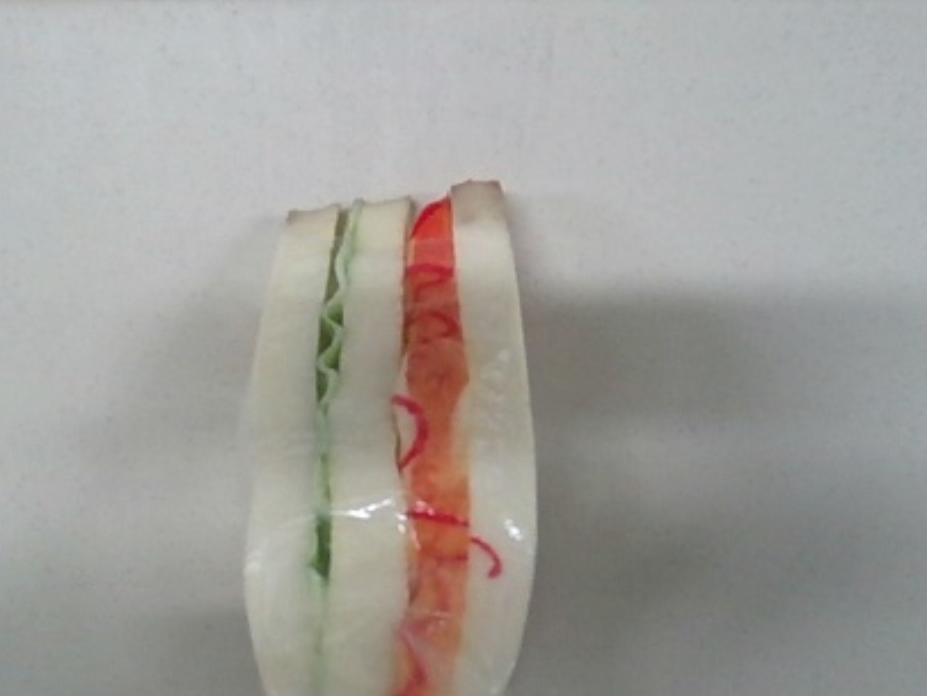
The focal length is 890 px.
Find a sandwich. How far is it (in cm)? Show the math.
Location: (392, 536)
Endpoints: (243, 586), (532, 586)
Size in the image = 532 - 243 = 289 px
Physical size ≈ 4.4 cm
Depth = focal length · physical size / size in the image = 890 · 4.4 / 289 = 13.6 cm
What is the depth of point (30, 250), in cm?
20.0
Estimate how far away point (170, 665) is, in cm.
23.3
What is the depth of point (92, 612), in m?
0.23
